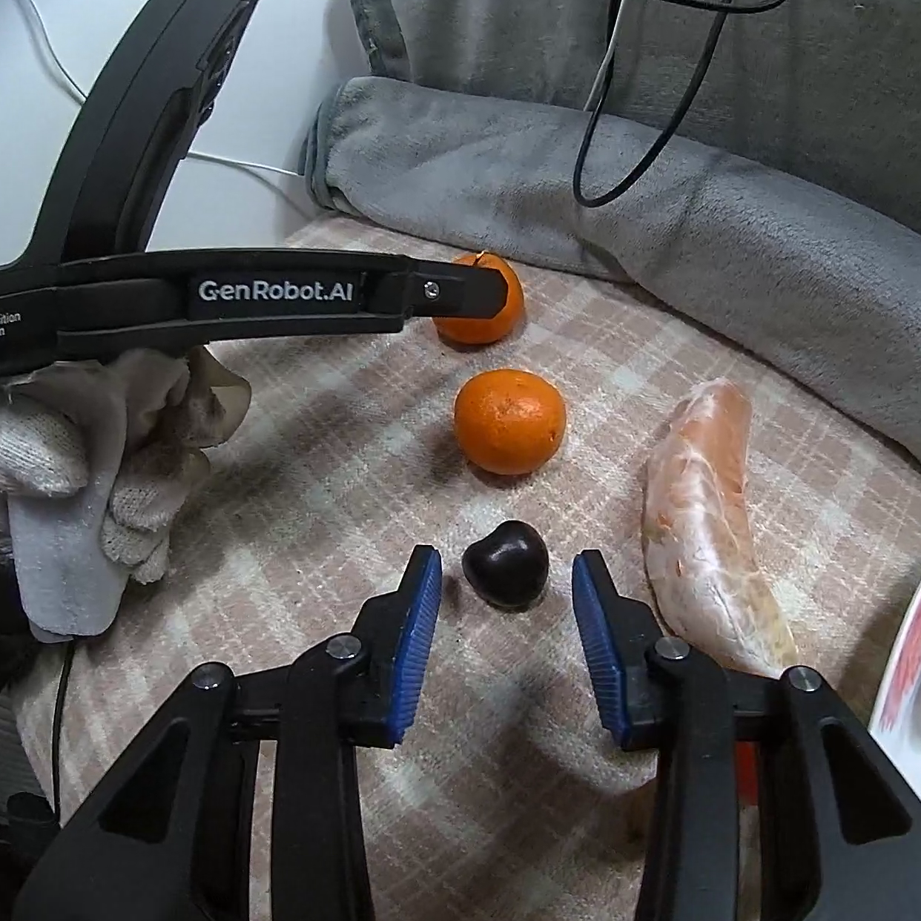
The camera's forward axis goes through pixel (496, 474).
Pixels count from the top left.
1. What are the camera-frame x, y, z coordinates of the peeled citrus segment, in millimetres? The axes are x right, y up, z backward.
[53, -21, -111]
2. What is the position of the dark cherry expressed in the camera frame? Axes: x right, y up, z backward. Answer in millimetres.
[2, -32, -122]
